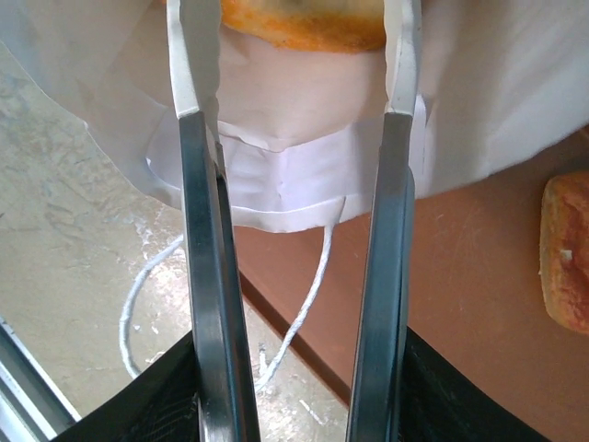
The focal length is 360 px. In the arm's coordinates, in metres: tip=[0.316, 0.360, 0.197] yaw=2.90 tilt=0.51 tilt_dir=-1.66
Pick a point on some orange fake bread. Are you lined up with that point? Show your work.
Orange fake bread: at (565, 202)
Where the gripper would land: (320, 265)
Offset right in the image ~ 0.165 m
Offset up in the image ~ 0.046 m
Image right, in the arm's axes = (cos(yaw), sin(yaw)) = (cos(2.90), sin(2.90)) = (-0.971, 0.239)
Image up, in the arm's axes = (-sin(yaw), cos(yaw)) = (-0.239, -0.971)
Move = offset right * image right + offset up * image up = 0.165 * (-0.971, 0.239) + 0.046 * (-0.239, -0.971) = (-0.171, -0.005) m
Target = tip + move = (0.316, 0.360) + (-0.171, -0.005) = (0.145, 0.355) m
Length of the move = sqrt((-0.171)**2 + (-0.005)**2) = 0.171 m
Lined up (within 0.02 m)? 0.171 >= 0.02, so no
